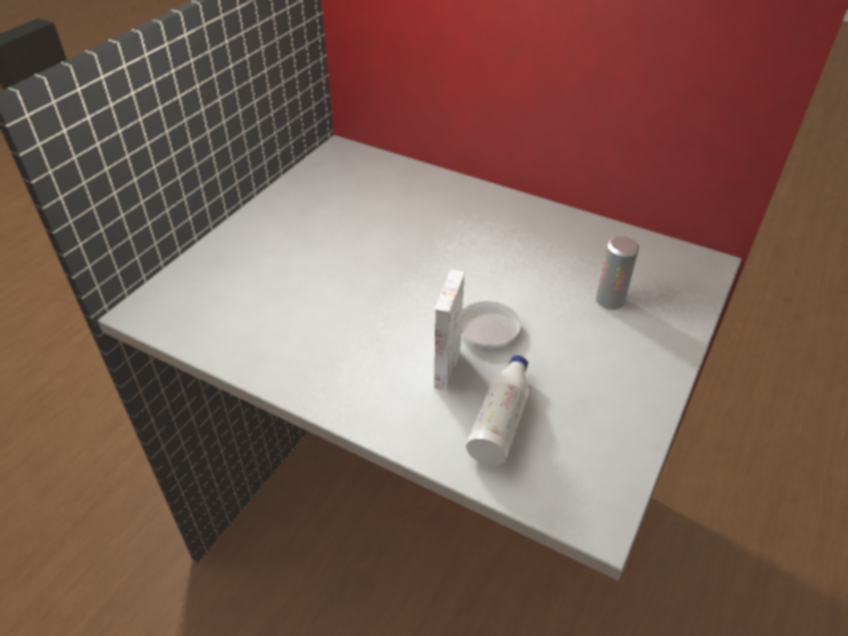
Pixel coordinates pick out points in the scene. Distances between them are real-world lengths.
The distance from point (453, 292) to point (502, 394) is 17 cm.
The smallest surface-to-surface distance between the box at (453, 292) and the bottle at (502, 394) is 7 cm.
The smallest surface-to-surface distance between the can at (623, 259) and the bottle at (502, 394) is 23 cm.
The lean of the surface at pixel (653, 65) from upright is 0 degrees.
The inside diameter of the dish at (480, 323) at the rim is 11 cm.
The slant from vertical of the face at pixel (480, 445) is 1 degree.
